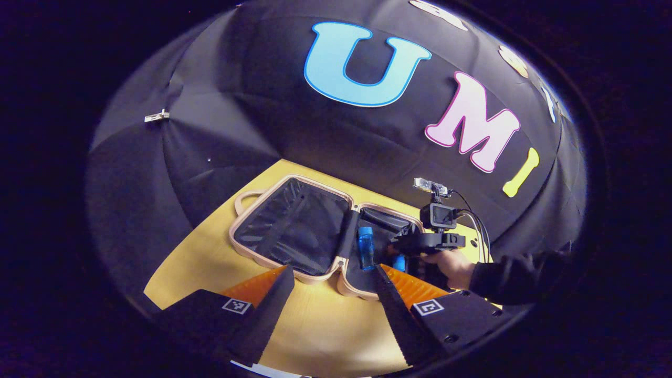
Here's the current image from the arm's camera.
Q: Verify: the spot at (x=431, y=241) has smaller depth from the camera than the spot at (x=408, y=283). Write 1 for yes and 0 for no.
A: 0
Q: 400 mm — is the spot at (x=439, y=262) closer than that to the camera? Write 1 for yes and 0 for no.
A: 1
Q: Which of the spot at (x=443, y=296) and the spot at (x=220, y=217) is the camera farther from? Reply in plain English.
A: It would be the spot at (x=220, y=217).
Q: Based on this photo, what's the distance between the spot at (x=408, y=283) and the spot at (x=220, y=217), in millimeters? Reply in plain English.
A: The distance is about 465 mm.
